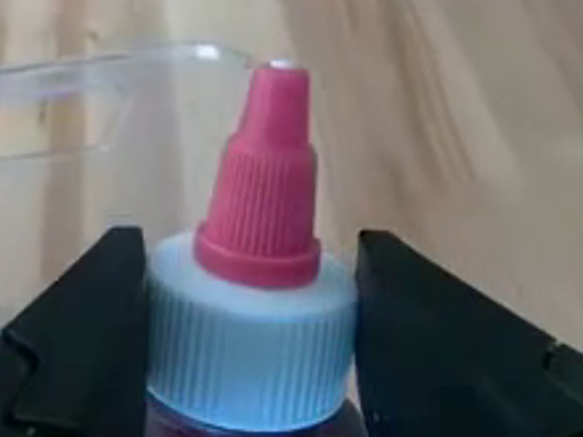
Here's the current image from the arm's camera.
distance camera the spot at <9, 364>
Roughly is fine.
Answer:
7 cm
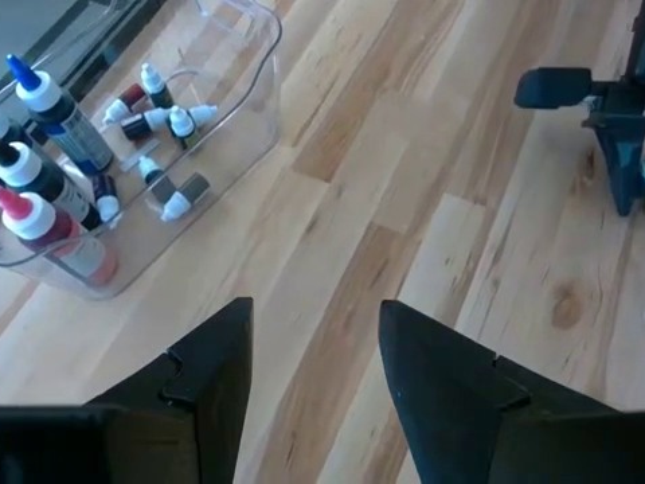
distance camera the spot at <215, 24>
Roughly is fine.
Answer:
47 cm
